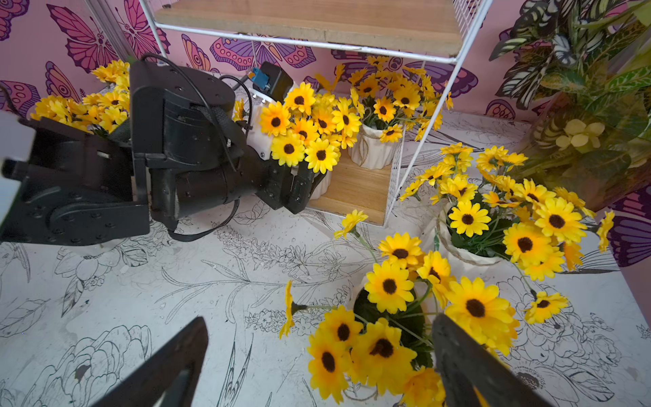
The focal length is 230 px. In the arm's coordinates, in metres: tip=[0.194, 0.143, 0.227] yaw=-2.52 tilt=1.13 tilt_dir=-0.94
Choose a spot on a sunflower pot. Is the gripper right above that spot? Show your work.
Sunflower pot: pixel (371, 153)
Spot straight below the gripper: (324, 353)
Error right in the picture ≈ 0.083 m
Error up in the picture ≈ 0.289 m
Picture right, in the arm's axes = (cos(yaw), sin(yaw)) = (cos(-2.52), sin(-2.52)) = (-0.813, -0.582)
Picture up, in the arm's axes = (-sin(yaw), cos(yaw)) = (0.582, -0.813)
Move = error right × picture right + error up × picture up = 0.083 × (-0.813, -0.582) + 0.289 × (0.582, -0.813) = (0.101, -0.283) m
Target = tip + move = (0.194, 0.143) + (0.101, -0.283) = (0.295, -0.140) m
Distance to move = √(0.101² + (-0.283)²) = 0.300 m
Lined up (within 0.02 m)? 0.300 ≥ 0.02, so no
